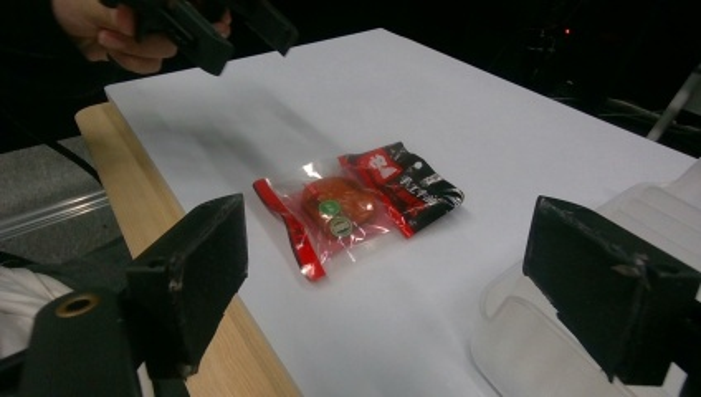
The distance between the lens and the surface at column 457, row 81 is 54.6 cm.
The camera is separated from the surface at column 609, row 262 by 6.8 cm.
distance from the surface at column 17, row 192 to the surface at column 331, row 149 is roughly 132.9 cm
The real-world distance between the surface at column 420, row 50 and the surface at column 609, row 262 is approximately 63.7 cm.
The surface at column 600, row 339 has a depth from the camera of 7.1 cm.
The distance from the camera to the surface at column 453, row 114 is 47.0 cm.
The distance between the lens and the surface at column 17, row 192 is 117.7 cm.
